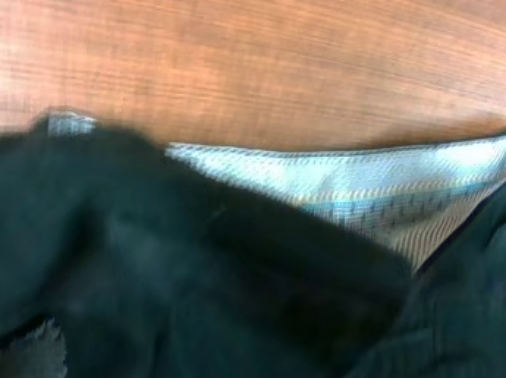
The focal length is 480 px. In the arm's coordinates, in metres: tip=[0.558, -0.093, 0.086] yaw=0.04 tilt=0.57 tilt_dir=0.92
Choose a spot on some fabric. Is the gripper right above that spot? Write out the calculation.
Fabric: at (254, 318)
Spot straight below the gripper: (203, 254)
Error right in the image ≈ 0.021 m
Error up in the image ≈ -0.028 m
Image right, in the arm's axes = (cos(yaw), sin(yaw)) = (cos(0.04), sin(0.04)) = (0.999, 0.040)
Image up, in the arm's axes = (-sin(yaw), cos(yaw)) = (-0.040, 0.999)
Move = error right × image right + error up × image up = 0.021 × (0.999, 0.040) + (-0.028) × (-0.040, 0.999) = (0.022, -0.027) m
Goal = tip + move = (0.558, -0.093) + (0.022, -0.027) = (0.580, -0.120) m
Length of the move = √(0.022² + (-0.027)²) = 0.035 m
Lined up (within 0.02 m)? 0.035 ≥ 0.02, so no
